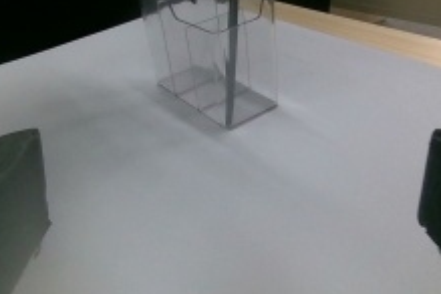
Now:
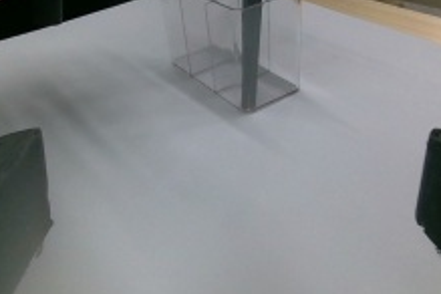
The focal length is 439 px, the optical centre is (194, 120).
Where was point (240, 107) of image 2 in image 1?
[223, 124]
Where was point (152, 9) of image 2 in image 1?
[135, 33]
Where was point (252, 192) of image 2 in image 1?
[234, 202]
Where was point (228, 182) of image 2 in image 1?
[212, 193]
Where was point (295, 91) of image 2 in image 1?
[273, 107]
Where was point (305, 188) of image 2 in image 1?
[283, 196]
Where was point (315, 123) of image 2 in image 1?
[292, 136]
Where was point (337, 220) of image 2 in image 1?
[312, 225]
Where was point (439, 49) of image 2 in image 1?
[409, 63]
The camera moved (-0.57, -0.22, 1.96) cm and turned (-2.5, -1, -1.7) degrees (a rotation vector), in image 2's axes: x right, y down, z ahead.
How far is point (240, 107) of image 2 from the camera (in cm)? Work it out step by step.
In image 1: (223, 124)
Lens distortion: small
Corrected for the turn = (223, 124) rotated by (2.5, 1, 1.7) degrees = (231, 106)
Parallax in x = 231 − 240 = -9 px, too small to triangulate
Depth ≈ 34.4 cm
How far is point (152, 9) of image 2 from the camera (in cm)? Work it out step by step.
In image 1: (135, 33)
Lens distortion: small
Corrected for the turn = (135, 33) rotated by (2.5, 1, 1.7) degrees = (145, 11)
Parallax in x = 145 − 152 = -7 px, too small to triangulate
Depth ≈ 57.8 cm
